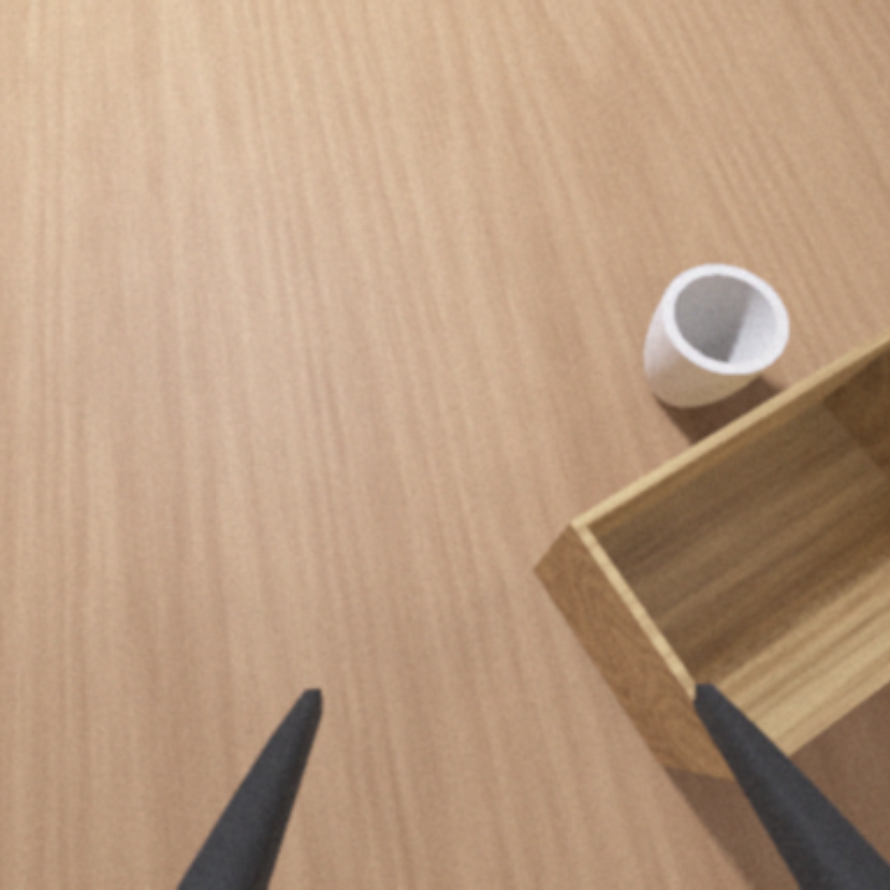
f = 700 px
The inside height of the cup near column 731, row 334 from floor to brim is 42 millimeters.
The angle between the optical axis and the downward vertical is 21°.
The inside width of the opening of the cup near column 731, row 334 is 37 millimeters.
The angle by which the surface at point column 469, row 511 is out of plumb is 90°.
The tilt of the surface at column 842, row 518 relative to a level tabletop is 0°.
